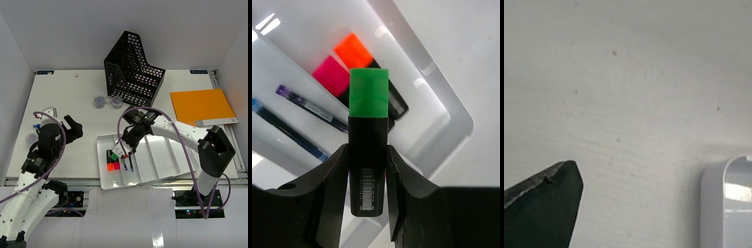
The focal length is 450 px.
> Range to the surface at (586,179)? Tell me briefly.
The distance from the camera to the surface at (586,179) is 333 mm.
> Range to the surface at (625,45)? Tell me briefly.
The distance from the camera to the surface at (625,45) is 359 mm.
> Range to the surface at (633,84)? Tell me briefly.
The distance from the camera to the surface at (633,84) is 354 mm.
